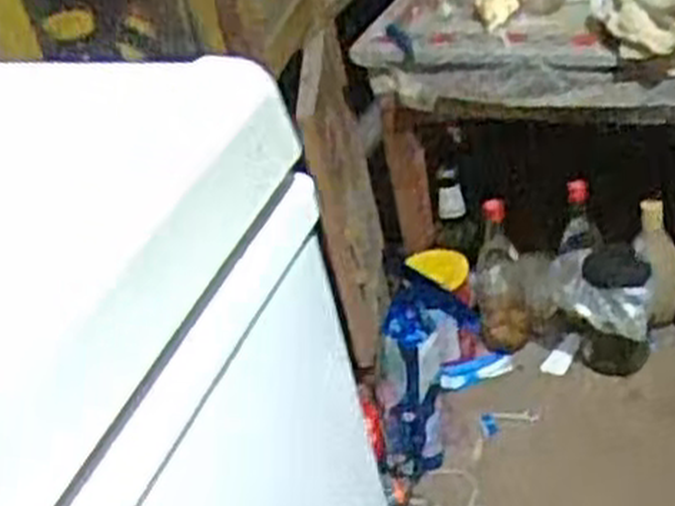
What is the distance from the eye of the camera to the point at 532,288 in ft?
5.130

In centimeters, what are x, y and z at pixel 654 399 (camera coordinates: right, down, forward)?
(43.9, 20.4, 139.0)

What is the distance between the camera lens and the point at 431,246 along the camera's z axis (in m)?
1.556

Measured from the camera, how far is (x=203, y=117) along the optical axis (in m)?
0.429

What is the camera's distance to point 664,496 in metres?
1.267

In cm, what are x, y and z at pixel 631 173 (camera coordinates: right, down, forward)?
(40.5, -11.1, 139.3)

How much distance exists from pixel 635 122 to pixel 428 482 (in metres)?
0.543

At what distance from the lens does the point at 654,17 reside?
1.181 meters

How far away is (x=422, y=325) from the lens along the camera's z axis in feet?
4.368

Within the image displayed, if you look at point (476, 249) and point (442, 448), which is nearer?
point (442, 448)

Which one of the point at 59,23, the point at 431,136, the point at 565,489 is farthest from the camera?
the point at 431,136

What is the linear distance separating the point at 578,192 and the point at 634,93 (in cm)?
19.2

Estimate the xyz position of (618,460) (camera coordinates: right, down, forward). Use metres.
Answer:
(0.363, 0.270, 1.300)

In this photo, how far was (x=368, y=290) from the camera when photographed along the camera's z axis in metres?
1.308

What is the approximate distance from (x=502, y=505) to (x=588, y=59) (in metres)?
0.568

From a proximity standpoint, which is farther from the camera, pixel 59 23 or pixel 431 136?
pixel 431 136

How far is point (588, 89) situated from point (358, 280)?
38.4 cm

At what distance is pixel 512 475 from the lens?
1.288 metres

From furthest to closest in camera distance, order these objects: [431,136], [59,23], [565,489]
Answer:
[431,136] → [565,489] → [59,23]

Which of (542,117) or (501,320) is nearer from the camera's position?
(542,117)

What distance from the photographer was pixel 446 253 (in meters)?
1.523

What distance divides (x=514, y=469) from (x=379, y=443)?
0.177 m

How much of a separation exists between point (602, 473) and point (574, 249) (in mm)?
361
